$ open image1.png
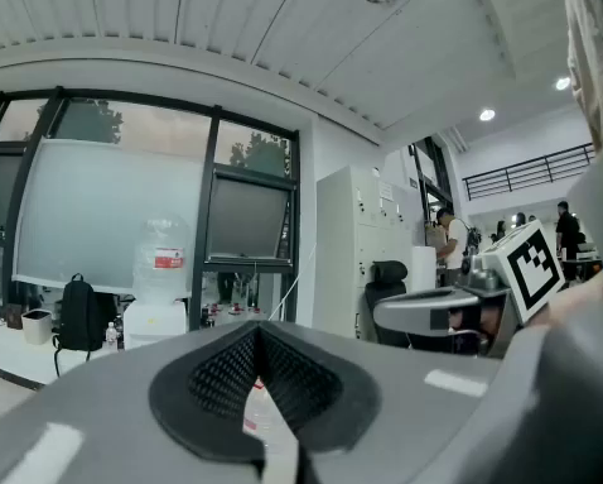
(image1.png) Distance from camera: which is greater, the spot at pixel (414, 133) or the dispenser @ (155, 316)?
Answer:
spot at pixel (414, 133)
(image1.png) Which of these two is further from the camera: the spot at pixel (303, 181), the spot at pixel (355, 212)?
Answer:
spot at pixel (303, 181)
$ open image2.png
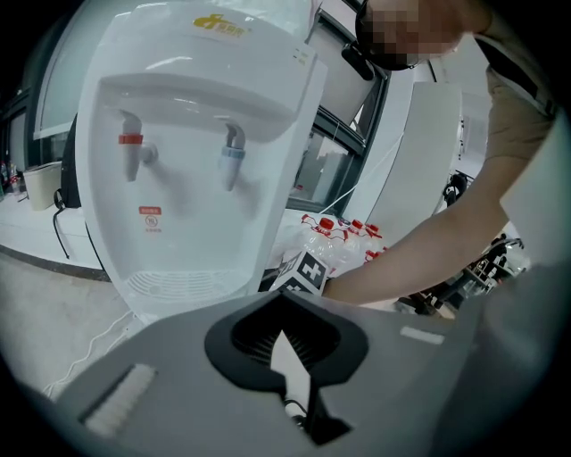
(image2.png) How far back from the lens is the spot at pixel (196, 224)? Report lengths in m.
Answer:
0.19
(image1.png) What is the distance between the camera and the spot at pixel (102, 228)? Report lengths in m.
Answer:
0.97
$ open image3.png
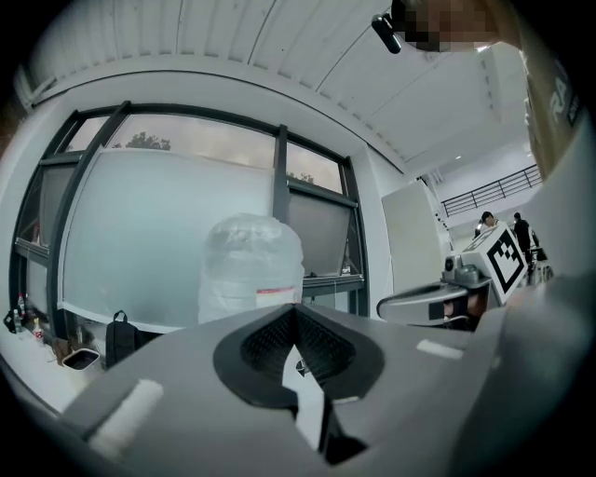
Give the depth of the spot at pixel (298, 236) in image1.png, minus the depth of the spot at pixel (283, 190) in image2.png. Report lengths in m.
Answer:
1.71
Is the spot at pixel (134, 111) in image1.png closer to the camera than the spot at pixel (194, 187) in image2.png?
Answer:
No.
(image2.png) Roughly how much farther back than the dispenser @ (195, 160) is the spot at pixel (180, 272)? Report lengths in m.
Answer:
0.06
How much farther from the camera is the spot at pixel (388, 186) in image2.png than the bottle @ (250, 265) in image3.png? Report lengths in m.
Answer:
0.62
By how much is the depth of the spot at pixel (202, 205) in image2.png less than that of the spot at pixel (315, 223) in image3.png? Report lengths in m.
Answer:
1.08
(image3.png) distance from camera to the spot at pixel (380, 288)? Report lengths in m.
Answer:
1.15
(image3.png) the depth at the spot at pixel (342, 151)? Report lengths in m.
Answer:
1.59
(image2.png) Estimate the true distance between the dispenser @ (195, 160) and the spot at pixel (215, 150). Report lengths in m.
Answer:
0.03
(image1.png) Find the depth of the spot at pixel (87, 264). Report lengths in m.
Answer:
0.89
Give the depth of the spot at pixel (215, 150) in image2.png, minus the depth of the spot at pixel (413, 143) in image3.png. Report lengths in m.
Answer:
-1.43
